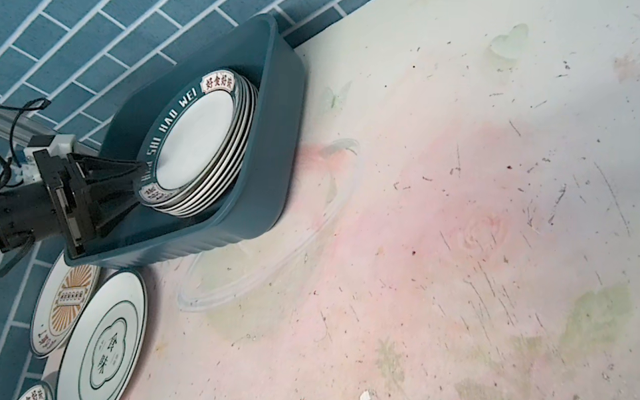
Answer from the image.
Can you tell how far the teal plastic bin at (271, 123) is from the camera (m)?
0.462 metres
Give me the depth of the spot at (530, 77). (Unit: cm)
33.5 centimetres
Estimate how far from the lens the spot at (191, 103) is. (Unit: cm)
59.8 centimetres
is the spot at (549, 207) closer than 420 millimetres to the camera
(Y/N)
Y
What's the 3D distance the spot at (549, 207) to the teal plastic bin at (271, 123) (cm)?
27.7 centimetres
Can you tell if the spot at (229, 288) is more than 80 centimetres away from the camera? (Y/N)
N
